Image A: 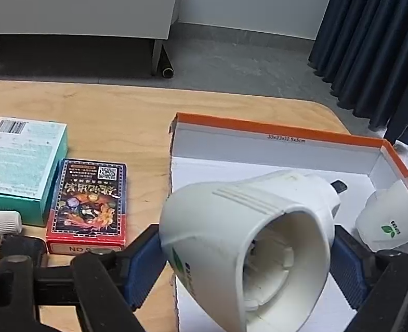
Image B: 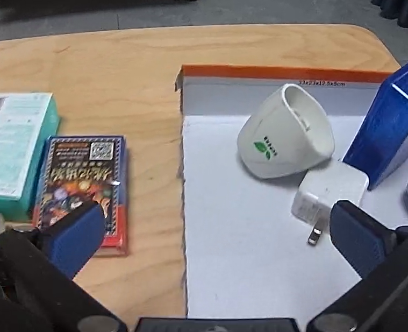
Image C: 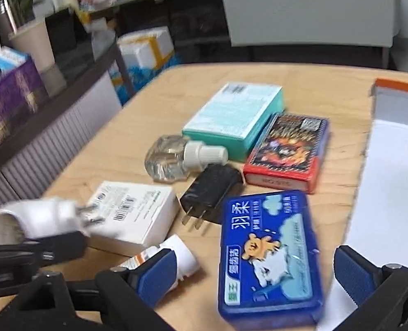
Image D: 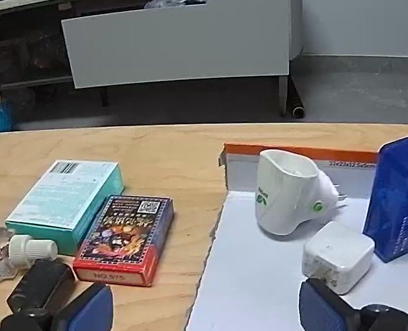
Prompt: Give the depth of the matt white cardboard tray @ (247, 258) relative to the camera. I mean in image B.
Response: About 246 mm.

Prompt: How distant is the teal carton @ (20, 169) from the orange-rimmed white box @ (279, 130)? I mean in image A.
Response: It comes to 238 mm.

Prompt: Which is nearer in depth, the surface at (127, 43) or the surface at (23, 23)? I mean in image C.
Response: The surface at (23, 23), I think.

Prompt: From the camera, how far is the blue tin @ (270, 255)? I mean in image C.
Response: Depth: 170 mm.

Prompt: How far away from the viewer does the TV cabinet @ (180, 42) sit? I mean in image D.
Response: It's roughly 1140 mm from the lens.

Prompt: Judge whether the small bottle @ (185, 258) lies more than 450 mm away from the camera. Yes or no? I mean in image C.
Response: no

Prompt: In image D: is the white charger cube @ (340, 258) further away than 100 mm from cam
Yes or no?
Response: yes

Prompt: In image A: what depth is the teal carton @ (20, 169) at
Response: 284 mm or so.

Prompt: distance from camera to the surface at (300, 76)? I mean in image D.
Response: Its depth is about 1627 mm.

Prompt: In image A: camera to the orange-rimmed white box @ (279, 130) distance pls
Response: It's 371 mm away.

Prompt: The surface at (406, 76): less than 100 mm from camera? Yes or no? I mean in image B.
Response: no

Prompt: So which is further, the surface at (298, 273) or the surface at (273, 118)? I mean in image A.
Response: Farther: the surface at (273, 118)

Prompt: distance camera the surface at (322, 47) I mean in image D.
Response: Its depth is about 1602 mm.

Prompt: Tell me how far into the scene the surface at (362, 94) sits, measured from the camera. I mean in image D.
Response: It's about 1477 mm away.

